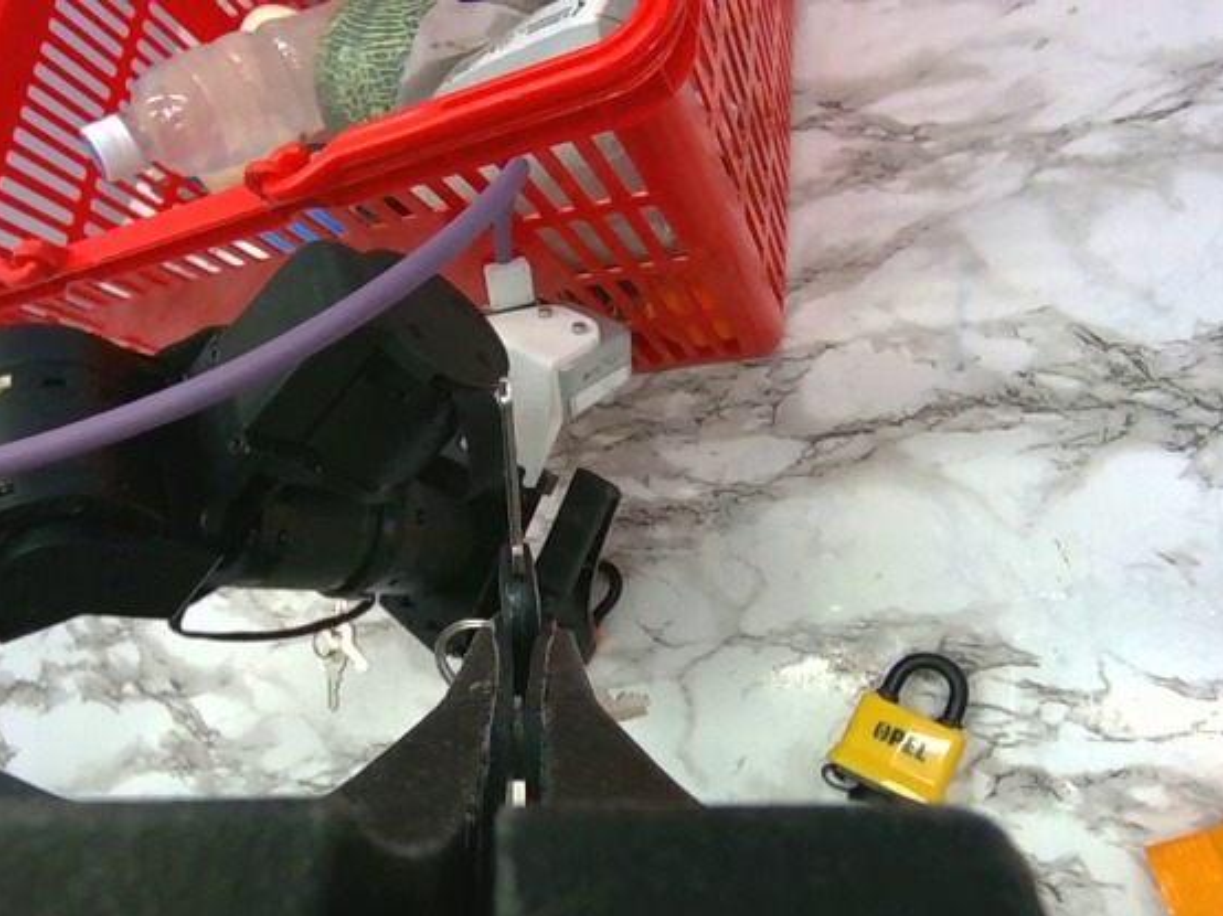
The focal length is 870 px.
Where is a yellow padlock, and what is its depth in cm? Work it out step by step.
Pixel: (897, 751)
Opposite edges: (876, 793), (952, 661)
Apparent size = sqrt((952 - 876)**2 + (793 - 661)**2) = 152 px
True size ~ 6.6 cm
Depth = focal length * true size / apparent size = 870 * 6.6 / 152 = 37.8 cm
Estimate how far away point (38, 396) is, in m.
0.237
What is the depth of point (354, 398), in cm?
25.1
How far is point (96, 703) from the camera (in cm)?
64.8
